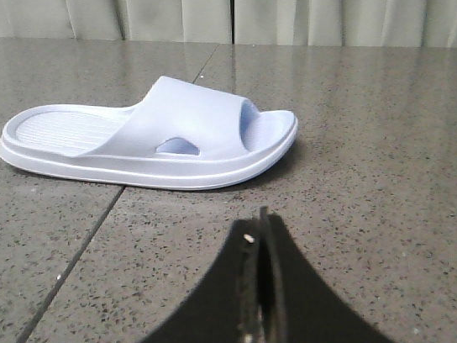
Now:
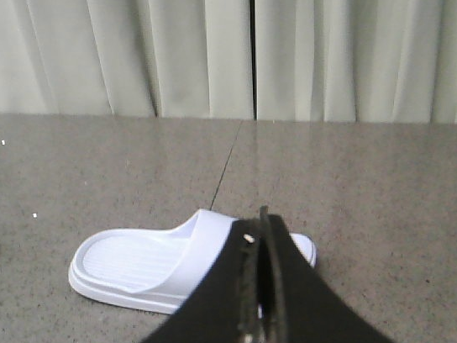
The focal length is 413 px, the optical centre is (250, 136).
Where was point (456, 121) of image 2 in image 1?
[449, 45]
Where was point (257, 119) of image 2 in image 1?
[235, 43]
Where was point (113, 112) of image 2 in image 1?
[76, 36]
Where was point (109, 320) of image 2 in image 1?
[44, 191]
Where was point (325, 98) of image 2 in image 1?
[310, 18]
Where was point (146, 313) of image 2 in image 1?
[92, 184]
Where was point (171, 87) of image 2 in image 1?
[140, 5]
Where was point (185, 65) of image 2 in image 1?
out of view
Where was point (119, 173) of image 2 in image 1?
[76, 79]
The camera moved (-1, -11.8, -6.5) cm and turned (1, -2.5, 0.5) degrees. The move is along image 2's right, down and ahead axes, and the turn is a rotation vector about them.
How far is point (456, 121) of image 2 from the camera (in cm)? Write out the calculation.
In image 1: (449, 45)
Lens distortion: small
Without the rotation = (449, 45) rotated by (-1, 2.5, -0.5) degrees = (470, 49)
Disparity in y = 49 - 121 = -72 px
Pixels from centre = 49 - 136 = -87 px
Depth = (focal length × move down - pixels from centre × move ahead) / disparity = (413 × (-11.8) - (-87) × (-6.5)) / (-72) = (-4873.4 - 565.5) / (-72) = -5438.9 / (-72) = 75.5 cm
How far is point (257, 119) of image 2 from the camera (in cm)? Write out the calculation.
In image 1: (235, 43)
Lens distortion: small
Without the rotation = (235, 43) rotated by (-1, 2.5, -0.5) degrees = (252, 51)
Disparity in y = 51 - 119 = -68 px
Pixels from centre = 51 - 136 = -85 px
Depth = (focal length × move down - pixels from centre × move ahead) / disparity = (413 × (-11.8) - (-85) × (-6.5)) / (-68) = (-4873.4 - 552.5) / (-68) = -5425.9 / (-68) = 79.8 cm
